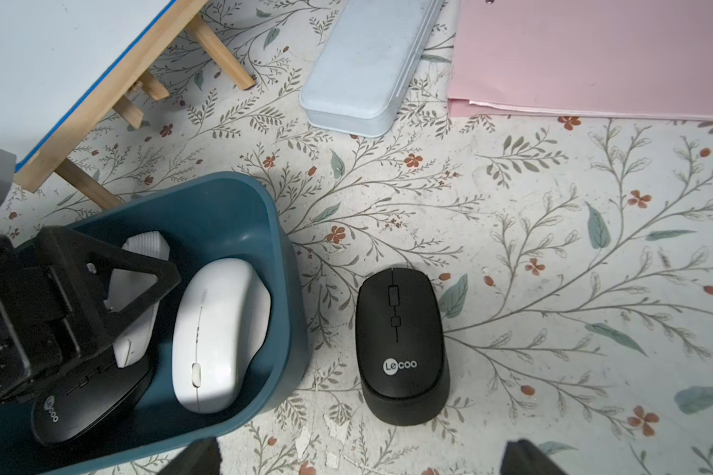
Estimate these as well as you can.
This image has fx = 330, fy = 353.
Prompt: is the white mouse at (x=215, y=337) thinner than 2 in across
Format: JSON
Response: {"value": false}

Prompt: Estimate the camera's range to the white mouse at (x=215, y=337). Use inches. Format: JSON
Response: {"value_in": 9.1}

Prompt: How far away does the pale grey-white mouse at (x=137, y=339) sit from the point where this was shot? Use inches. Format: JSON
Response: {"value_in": 8.6}

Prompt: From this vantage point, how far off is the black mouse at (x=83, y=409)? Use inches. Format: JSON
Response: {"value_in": 9.3}

